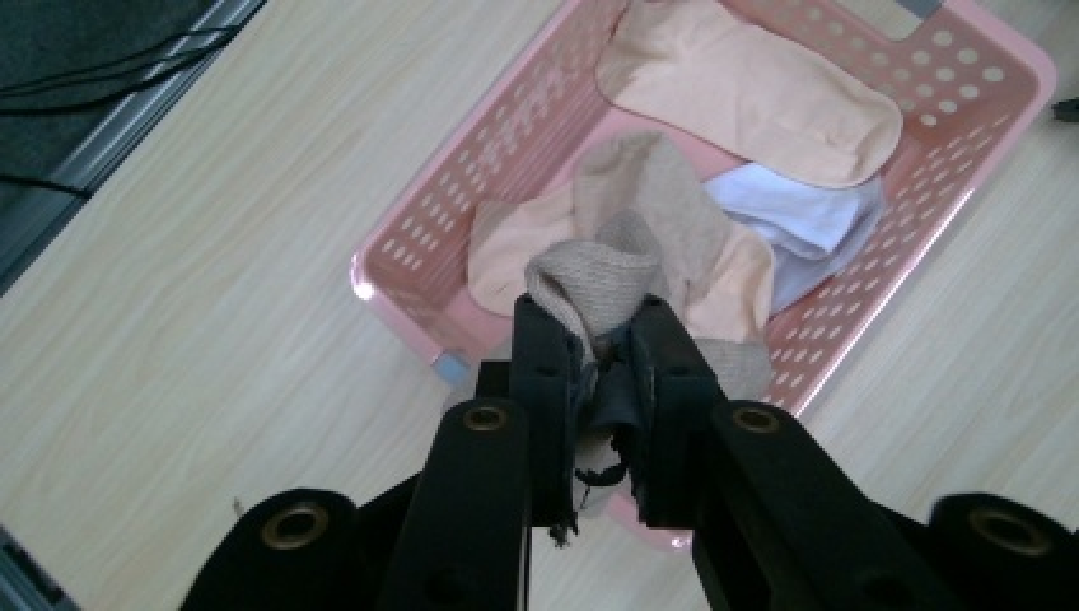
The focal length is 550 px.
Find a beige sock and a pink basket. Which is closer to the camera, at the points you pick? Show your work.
Beige sock: at (696, 70), depth ≈ 34.8 cm
Pink basket: at (965, 75), depth ≈ 28.5 cm
Compare the depths: 28.5 < 34.8
Closer: pink basket
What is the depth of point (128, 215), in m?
0.370
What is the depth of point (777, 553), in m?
0.054
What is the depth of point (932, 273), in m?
0.334
